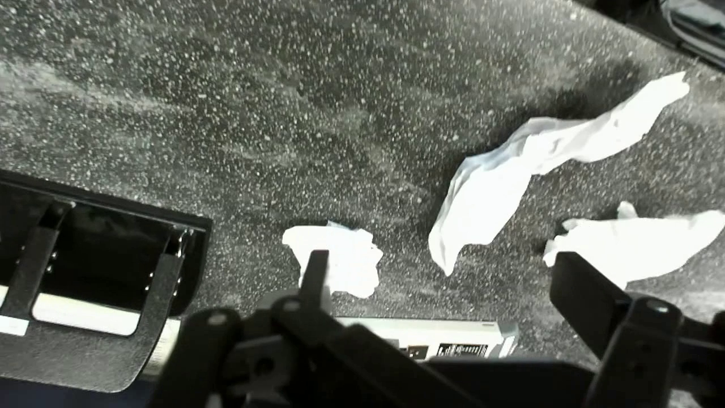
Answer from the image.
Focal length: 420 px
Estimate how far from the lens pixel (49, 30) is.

Around 0.320 m.

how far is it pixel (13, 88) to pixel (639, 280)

Around 0.666 m.

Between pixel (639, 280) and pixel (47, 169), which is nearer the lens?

Pixel (47, 169).

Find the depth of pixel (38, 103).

Around 0.352 m.

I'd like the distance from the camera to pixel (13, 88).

Around 0.344 m.

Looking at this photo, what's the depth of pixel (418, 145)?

Around 0.386 m.

